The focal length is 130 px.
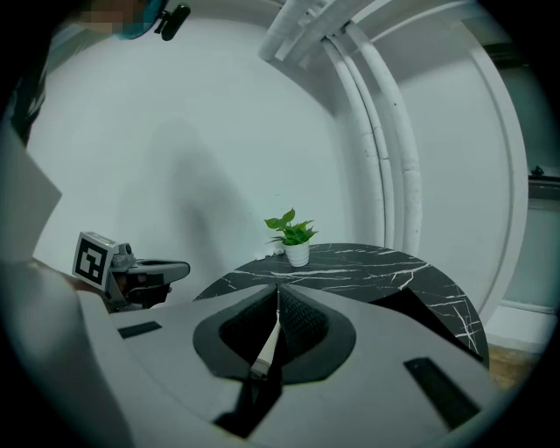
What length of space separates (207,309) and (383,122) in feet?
2.763

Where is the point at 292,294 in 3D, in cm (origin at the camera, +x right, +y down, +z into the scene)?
(0.9, 5.1, 8.7)

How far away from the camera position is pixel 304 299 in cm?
7.8

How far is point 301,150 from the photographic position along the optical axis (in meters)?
0.708

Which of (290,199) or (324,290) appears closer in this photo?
(324,290)

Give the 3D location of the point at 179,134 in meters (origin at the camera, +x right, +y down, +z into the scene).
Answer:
(-0.431, -0.380, 0.423)

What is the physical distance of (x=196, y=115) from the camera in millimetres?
442

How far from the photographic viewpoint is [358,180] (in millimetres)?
824

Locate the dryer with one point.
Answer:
[262, 352]

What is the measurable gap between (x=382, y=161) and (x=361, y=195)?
1.131ft

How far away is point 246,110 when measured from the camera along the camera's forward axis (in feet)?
1.788

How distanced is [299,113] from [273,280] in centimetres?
93.0

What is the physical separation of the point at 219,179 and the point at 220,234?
0.242 metres

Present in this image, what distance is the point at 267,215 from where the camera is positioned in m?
0.649

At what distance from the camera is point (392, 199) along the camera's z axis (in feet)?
1.737

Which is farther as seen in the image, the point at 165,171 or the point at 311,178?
the point at 311,178

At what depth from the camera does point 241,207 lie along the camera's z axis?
23.25 inches

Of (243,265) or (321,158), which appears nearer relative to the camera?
(243,265)
